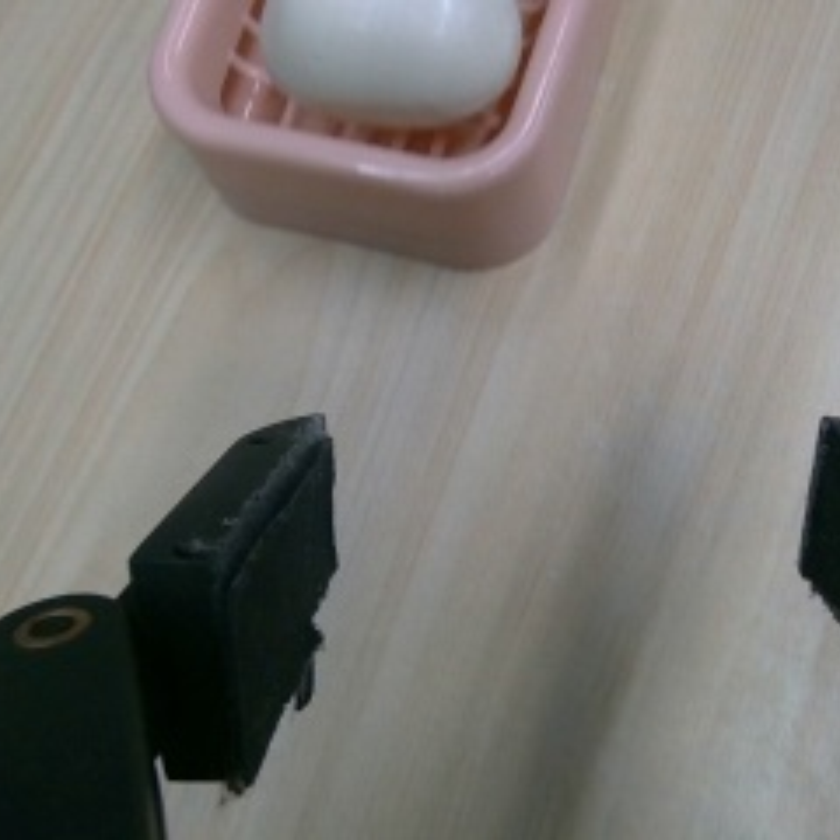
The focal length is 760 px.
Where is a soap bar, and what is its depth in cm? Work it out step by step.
Position in the image: (386, 61)
Opposite edges: (267, 64), (516, 64)
Size in the image = 516 − 267 = 249 px
Physical size ≈ 4.8 cm
Depth = focal length × physical size / size in the image = 760 × 4.8 / 249 = 14.7 cm
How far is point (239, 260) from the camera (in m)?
0.179
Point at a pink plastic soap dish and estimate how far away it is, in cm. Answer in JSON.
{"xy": [446, 197], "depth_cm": 14.5}
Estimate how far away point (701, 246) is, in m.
0.169
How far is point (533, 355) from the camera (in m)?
0.167
